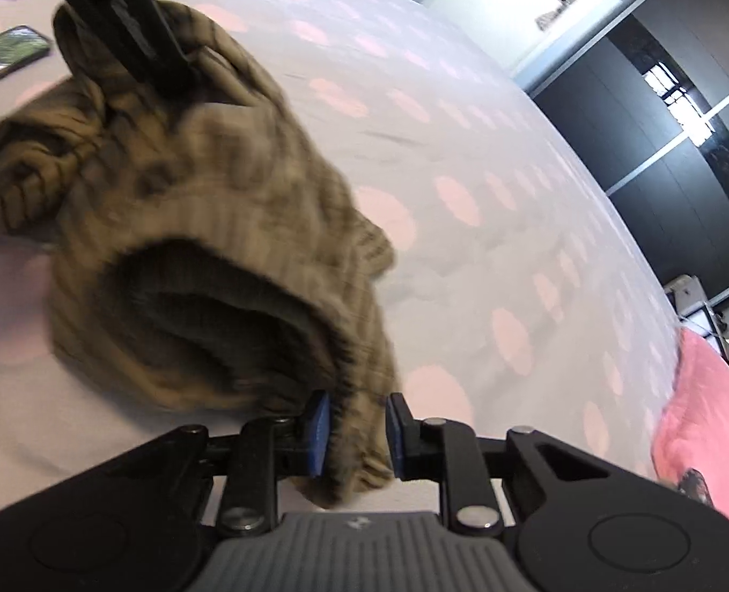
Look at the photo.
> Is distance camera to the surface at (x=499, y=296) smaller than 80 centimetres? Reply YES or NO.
YES
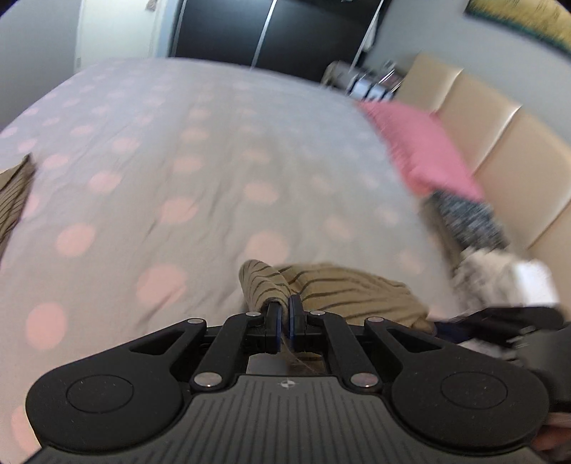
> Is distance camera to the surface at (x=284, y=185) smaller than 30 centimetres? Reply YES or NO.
NO
